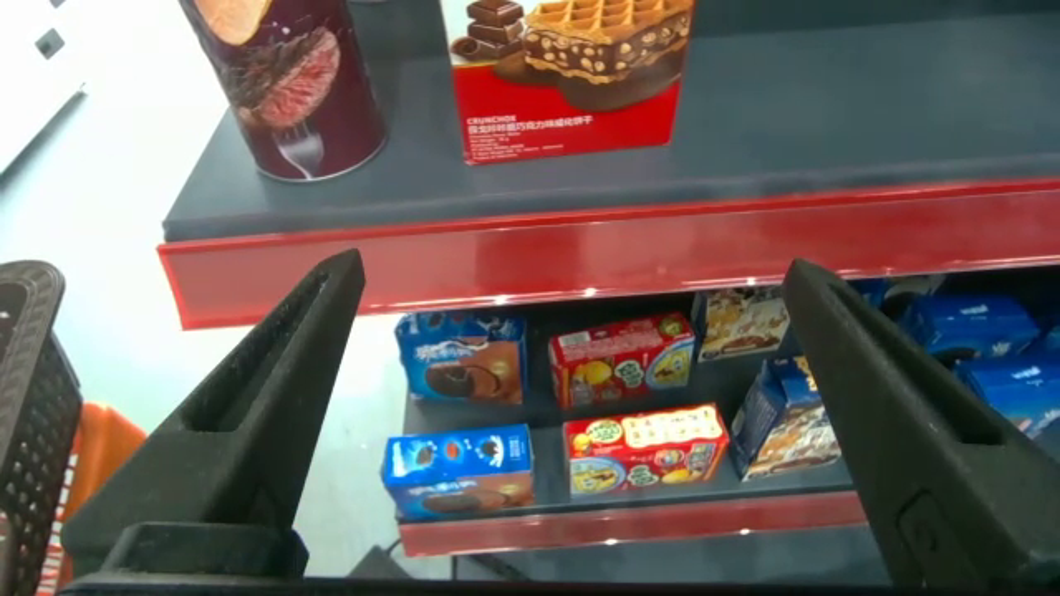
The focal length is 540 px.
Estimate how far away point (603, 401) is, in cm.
61.0
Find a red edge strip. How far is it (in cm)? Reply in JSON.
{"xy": [800, 512], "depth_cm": 54.7}
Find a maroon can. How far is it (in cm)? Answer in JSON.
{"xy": [282, 48], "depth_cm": 20.7}
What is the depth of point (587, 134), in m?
0.245
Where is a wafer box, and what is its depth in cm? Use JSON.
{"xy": [568, 65], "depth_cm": 22.0}
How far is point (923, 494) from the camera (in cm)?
7.9
